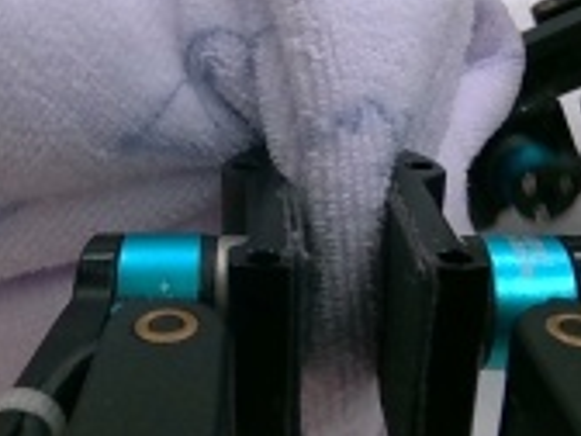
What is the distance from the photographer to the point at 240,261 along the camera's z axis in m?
0.076

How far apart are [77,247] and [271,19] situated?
44mm

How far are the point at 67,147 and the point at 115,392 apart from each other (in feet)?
0.145

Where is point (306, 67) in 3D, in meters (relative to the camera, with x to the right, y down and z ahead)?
(0.002, -0.018, 0.091)

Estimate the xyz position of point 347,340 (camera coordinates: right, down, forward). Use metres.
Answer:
(0.007, 0.015, 0.096)

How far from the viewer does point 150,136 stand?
0.320 ft

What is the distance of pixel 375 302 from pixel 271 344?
0.069ft

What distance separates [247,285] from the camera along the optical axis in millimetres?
76

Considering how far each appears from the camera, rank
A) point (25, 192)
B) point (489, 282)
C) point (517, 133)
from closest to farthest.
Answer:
1. point (489, 282)
2. point (25, 192)
3. point (517, 133)

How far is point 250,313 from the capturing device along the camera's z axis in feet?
0.254

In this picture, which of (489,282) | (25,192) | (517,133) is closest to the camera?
(489,282)

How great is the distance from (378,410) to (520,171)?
9.6 cm

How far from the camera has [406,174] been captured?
9.6cm

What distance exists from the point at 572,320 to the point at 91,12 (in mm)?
66

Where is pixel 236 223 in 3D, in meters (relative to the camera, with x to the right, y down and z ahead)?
(-0.007, 0.001, 0.094)

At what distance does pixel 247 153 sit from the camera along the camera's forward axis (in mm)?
102

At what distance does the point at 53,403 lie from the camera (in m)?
0.064

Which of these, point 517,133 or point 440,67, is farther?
point 517,133

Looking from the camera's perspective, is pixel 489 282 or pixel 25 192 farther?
pixel 25 192

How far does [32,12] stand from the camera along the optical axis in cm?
9.1

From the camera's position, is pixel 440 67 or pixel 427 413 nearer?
pixel 427 413

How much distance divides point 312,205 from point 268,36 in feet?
0.074

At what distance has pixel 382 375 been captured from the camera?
0.094m
